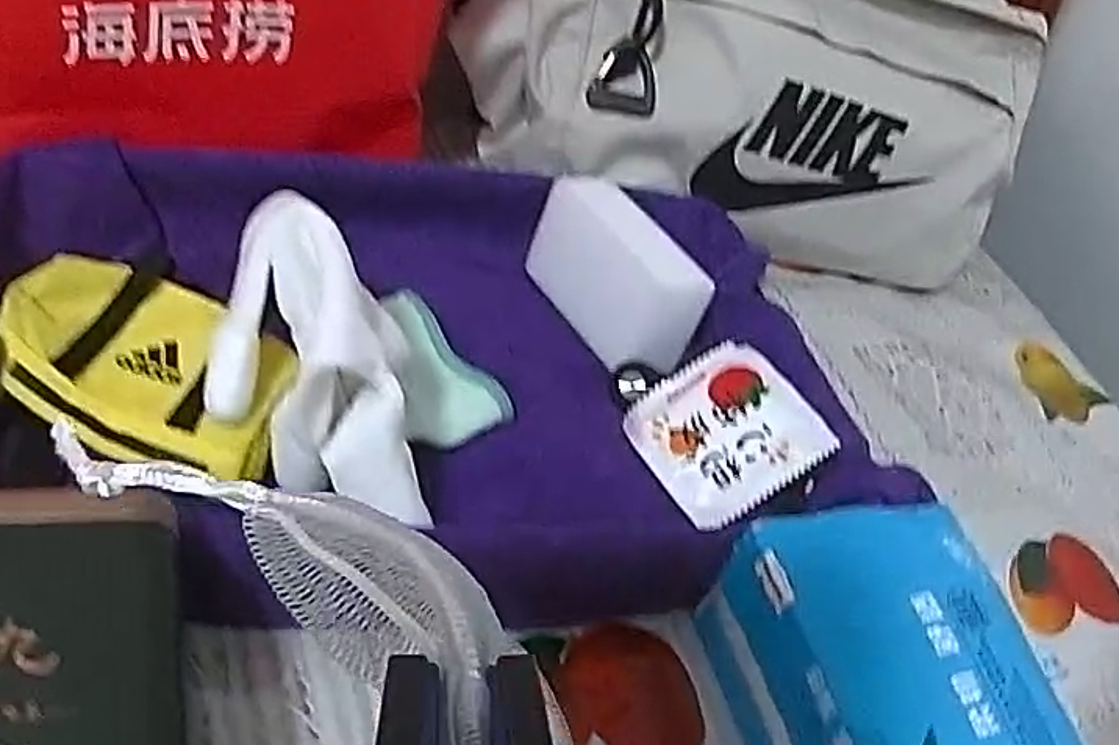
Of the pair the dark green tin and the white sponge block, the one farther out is the white sponge block.
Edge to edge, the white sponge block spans 5.6 cm.
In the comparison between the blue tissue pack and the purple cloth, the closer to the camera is the blue tissue pack.
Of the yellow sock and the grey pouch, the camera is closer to the yellow sock.
